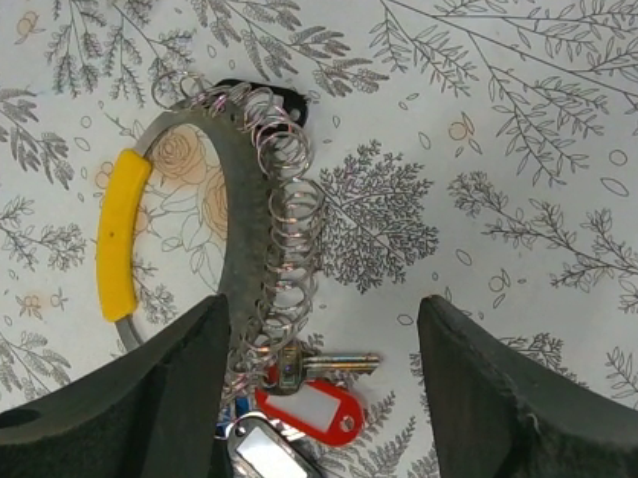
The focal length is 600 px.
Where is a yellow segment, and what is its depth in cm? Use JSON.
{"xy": [119, 234], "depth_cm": 28.2}
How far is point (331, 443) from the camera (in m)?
0.24
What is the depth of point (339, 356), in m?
0.25
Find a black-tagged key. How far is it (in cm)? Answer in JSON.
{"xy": [275, 460], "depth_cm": 25.0}
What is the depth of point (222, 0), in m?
0.28
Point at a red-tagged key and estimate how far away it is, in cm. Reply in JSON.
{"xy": [306, 411], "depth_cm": 24.9}
